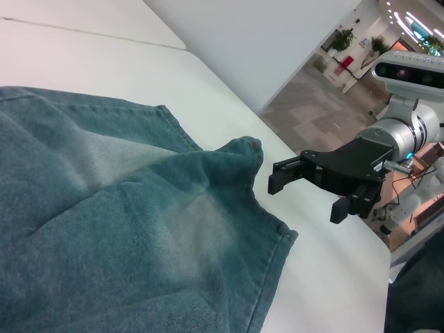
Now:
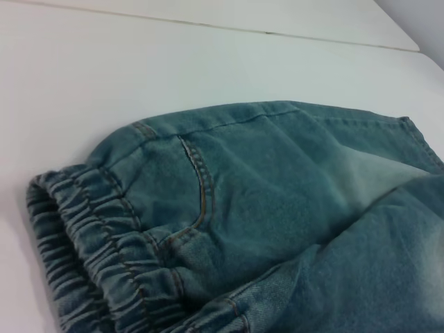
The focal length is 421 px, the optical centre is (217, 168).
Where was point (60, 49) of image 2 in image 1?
out of view
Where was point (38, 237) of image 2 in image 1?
out of view
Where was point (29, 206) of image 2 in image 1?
out of view
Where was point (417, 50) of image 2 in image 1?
[184, 48]
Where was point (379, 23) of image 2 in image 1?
[146, 22]
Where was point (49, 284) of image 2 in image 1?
out of view
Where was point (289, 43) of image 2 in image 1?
[34, 30]
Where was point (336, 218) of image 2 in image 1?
[68, 201]
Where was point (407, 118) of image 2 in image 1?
[163, 106]
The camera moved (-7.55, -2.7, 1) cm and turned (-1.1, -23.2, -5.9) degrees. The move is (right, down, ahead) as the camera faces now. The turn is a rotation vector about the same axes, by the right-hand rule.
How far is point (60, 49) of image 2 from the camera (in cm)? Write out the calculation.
In image 1: out of view, so can't triangulate
Depth by eye ≈ 32.4 cm
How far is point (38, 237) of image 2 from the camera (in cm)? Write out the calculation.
In image 1: out of view, so can't triangulate
Depth by eye ≈ 22.0 cm
